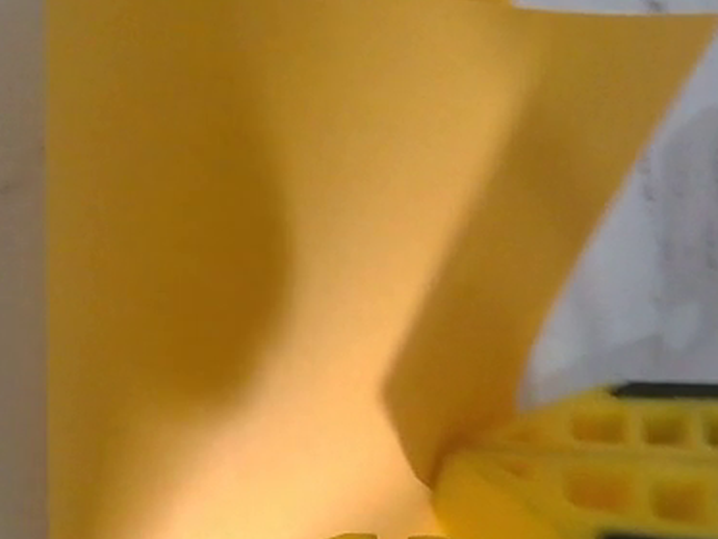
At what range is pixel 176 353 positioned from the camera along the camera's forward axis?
0.322ft

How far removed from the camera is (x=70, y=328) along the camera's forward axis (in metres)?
0.092

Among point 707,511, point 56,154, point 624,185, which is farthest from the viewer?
point 624,185

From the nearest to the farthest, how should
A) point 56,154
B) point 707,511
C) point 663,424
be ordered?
point 56,154 < point 707,511 < point 663,424

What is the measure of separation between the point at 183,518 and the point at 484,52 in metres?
0.085

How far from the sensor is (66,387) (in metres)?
0.093

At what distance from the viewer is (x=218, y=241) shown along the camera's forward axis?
0.322 feet

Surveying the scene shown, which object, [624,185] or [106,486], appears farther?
[624,185]

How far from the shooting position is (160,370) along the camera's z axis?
0.320 ft

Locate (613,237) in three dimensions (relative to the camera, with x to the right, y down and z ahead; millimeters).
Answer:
(57, -7, 167)

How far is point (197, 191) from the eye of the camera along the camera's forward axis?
95 mm

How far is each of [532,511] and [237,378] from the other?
0.168 ft

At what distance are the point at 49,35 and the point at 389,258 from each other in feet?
0.184

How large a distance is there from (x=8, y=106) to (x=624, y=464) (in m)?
0.105

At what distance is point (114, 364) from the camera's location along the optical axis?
3.70 inches

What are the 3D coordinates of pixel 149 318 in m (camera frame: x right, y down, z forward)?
(-0.026, 0.006, 0.095)

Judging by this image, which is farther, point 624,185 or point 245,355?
point 624,185

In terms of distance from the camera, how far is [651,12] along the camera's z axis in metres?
0.163

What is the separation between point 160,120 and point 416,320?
0.054 metres

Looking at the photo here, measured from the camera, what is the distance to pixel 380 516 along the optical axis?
0.431 feet

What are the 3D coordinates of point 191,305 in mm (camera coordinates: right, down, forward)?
(-21, 5, 98)

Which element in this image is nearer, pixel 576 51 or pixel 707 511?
pixel 707 511
